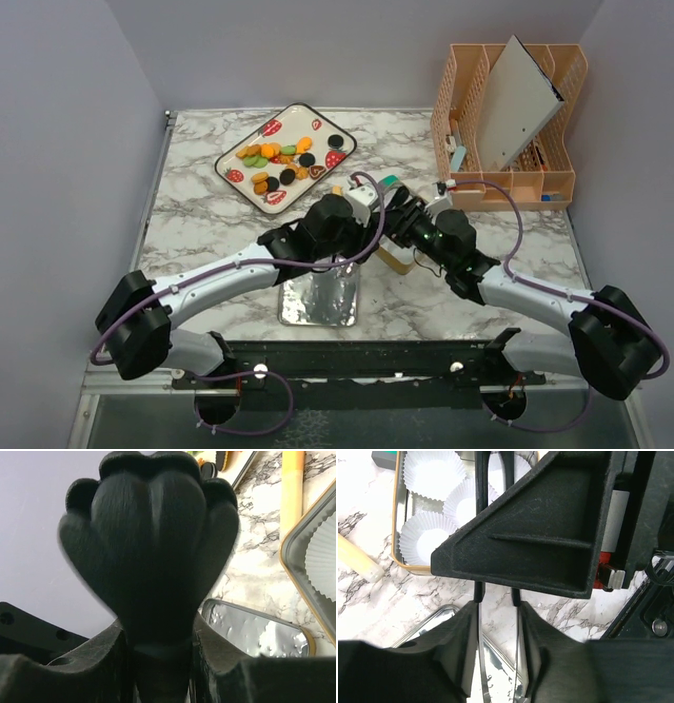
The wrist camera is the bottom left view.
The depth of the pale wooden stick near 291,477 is 27.6 cm.
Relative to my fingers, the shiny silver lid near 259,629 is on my right.
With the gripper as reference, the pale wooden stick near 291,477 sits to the right.
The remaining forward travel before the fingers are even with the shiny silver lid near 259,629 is 6.9 cm.
